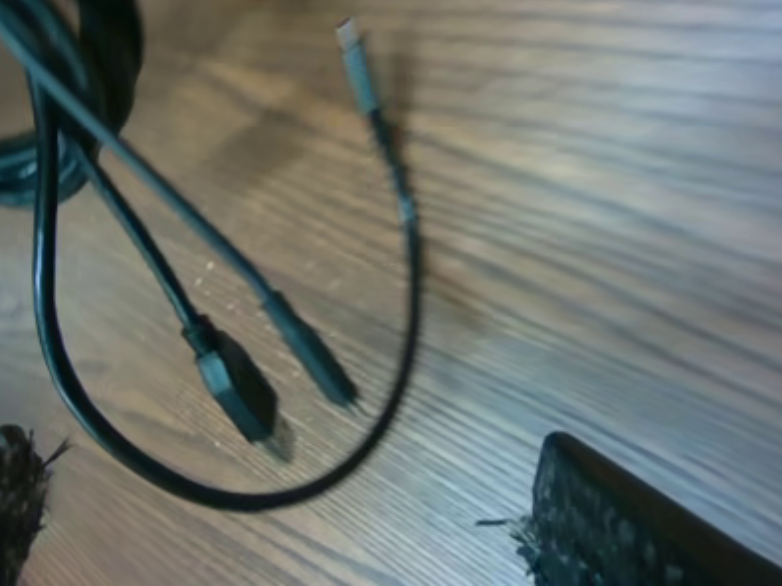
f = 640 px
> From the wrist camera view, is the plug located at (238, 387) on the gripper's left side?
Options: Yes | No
Yes
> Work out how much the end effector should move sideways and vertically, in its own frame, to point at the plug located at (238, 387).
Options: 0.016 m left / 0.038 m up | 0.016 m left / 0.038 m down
0.016 m left / 0.038 m down
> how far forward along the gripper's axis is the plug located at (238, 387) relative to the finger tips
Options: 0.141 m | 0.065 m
0.065 m
